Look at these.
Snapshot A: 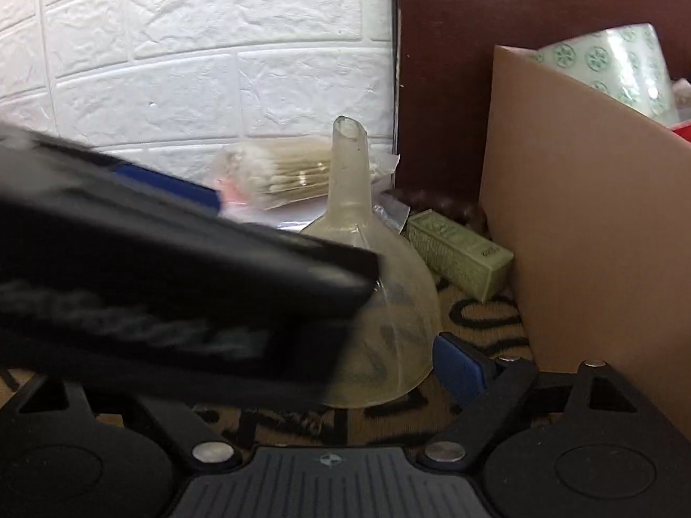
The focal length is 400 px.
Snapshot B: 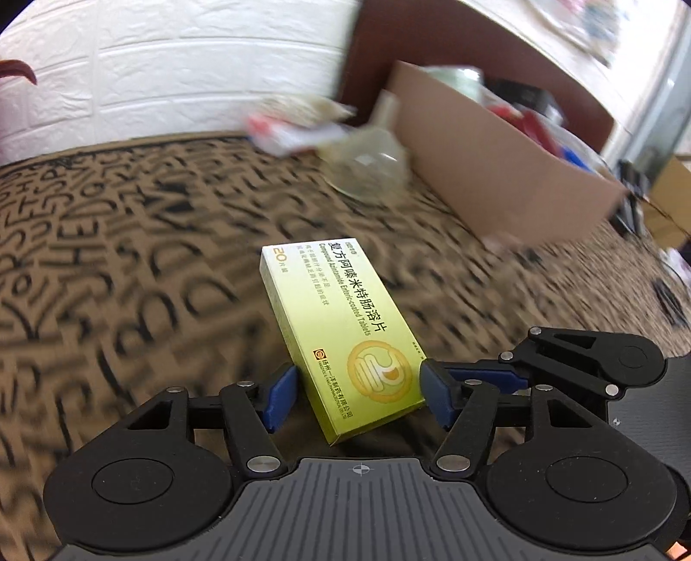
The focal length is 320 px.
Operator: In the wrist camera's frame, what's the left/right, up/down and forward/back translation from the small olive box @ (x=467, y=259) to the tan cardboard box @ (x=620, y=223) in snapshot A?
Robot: right: 0.016 metres, then up: 0.014 metres, then back: 0.099 metres
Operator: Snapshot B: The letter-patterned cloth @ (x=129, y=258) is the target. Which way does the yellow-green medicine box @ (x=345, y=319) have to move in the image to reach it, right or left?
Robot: left
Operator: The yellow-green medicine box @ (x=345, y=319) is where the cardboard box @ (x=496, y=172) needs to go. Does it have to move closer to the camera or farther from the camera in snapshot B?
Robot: closer
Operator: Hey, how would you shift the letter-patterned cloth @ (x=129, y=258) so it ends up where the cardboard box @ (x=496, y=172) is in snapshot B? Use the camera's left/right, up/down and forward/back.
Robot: right: 0.286 metres, then up: 0.091 metres, then forward: 0.094 metres
